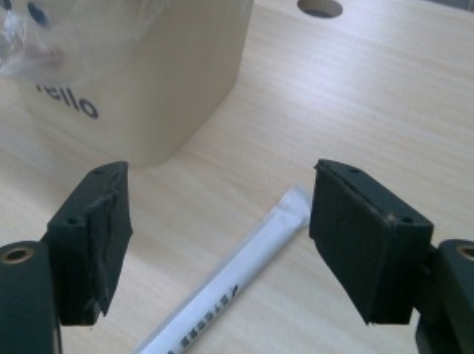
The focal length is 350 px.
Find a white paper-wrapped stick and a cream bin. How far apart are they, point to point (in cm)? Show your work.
White paper-wrapped stick: at (227, 285), depth ≈ 18.9 cm
Cream bin: at (170, 70), depth ≈ 19.0 cm
Gap across the image ≈ 12.0 cm
Depth gap = 19.0 − 18.9 = 0.1 cm
Distance = √(gap across the image² + depth gap²) = √(12.0² + 0.1²) = 12.0 cm
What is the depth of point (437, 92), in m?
0.30
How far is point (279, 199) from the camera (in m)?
0.23
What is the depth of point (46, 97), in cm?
24.4
